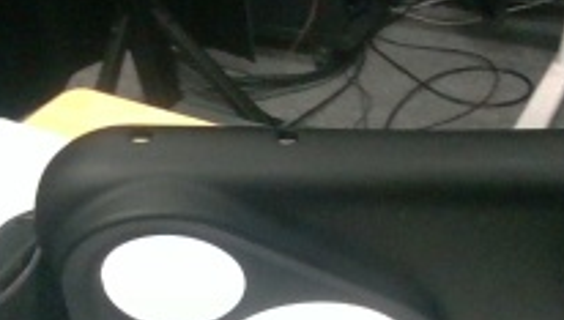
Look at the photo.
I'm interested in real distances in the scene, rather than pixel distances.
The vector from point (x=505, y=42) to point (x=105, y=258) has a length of 189.5 cm.
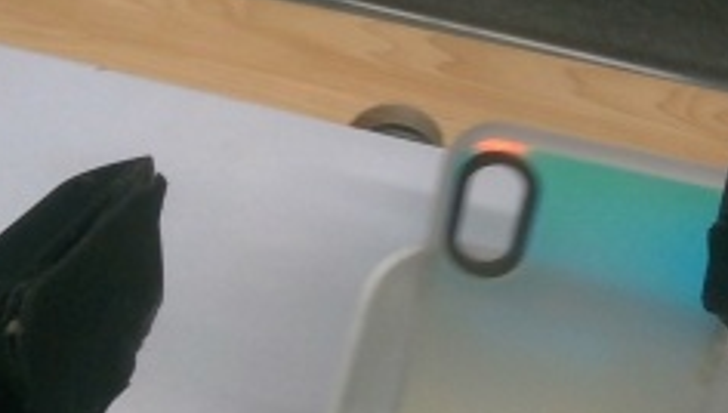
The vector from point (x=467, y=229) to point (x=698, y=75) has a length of 124.5 cm.
